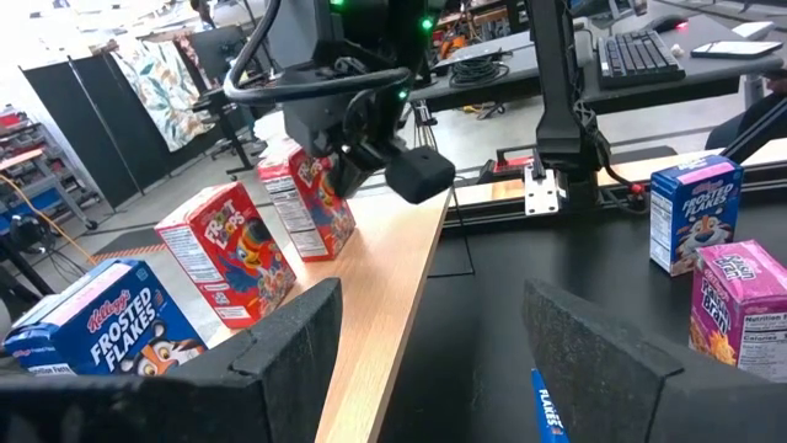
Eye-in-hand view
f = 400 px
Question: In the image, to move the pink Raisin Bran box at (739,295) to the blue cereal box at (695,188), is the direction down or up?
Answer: Up

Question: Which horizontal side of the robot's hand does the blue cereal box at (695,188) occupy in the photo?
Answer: Right

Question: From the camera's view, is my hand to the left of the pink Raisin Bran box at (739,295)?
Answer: Yes

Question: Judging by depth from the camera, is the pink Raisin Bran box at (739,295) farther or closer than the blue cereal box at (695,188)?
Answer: Closer

